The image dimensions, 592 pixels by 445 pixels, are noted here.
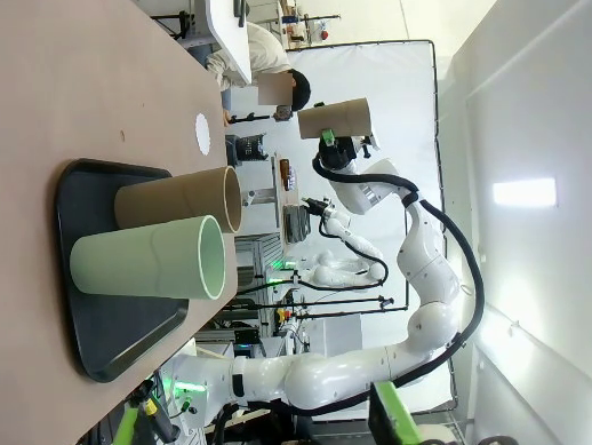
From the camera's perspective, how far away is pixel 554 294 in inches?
98.22

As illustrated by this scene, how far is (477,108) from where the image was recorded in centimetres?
360.8

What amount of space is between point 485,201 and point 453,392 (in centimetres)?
179.2

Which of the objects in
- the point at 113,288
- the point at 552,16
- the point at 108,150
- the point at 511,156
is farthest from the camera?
the point at 511,156

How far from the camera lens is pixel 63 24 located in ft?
1.282

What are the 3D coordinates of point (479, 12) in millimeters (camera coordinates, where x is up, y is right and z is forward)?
(2168, 1907, 3611)

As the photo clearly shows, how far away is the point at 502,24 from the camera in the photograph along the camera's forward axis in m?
2.888

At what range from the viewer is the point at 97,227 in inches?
18.44

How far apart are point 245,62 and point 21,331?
1433 mm

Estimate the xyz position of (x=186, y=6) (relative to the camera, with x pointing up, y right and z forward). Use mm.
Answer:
(1763, -849, 2971)

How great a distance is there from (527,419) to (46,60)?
3599 mm

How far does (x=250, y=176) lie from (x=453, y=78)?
2.303 meters

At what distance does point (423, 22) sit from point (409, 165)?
1567 mm

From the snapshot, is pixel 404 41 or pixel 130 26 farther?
pixel 404 41

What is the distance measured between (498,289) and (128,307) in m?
3.544

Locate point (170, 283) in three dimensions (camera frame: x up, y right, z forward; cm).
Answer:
(-5.8, -12.0, 38.4)

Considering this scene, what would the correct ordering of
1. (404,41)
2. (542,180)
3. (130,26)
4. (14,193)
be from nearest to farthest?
(14,193) < (130,26) < (542,180) < (404,41)

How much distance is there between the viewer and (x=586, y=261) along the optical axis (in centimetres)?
214.4

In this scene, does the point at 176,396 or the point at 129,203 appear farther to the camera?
the point at 176,396

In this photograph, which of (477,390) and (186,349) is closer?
(186,349)

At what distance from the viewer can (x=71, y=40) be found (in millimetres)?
411

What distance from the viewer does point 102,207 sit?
482 millimetres

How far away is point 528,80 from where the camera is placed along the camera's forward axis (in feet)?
8.755
